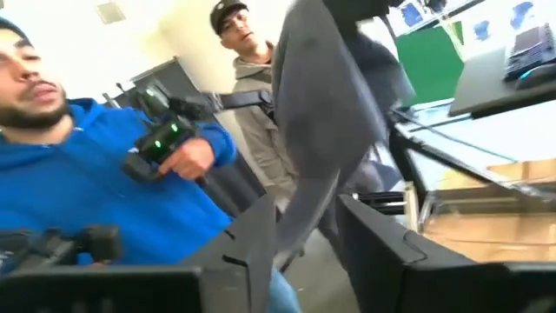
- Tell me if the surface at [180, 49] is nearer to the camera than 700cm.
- yep
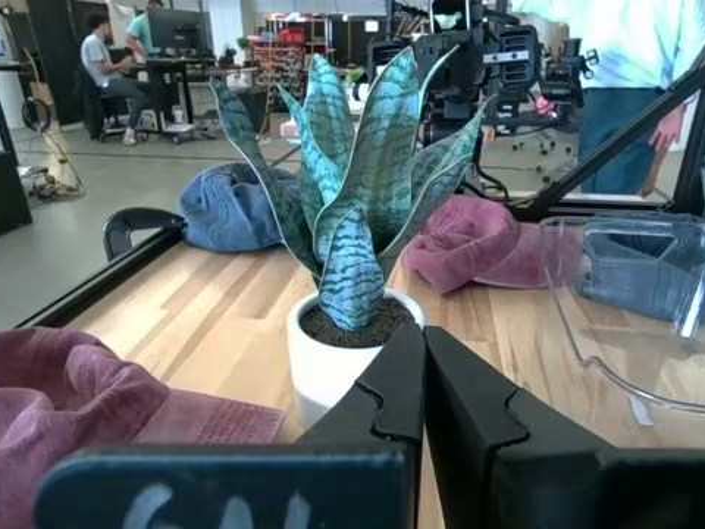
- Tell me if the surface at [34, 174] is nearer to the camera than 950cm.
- yep
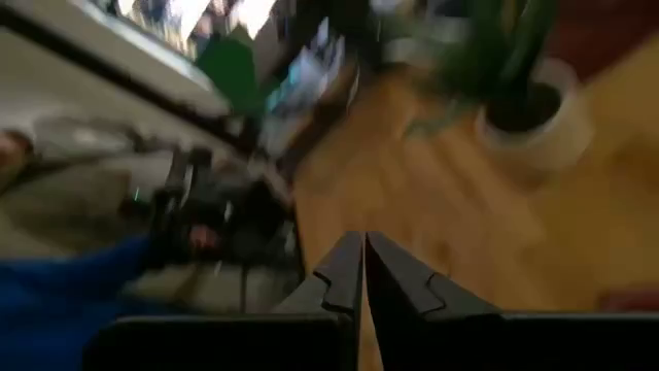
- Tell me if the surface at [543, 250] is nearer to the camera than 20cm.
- nope
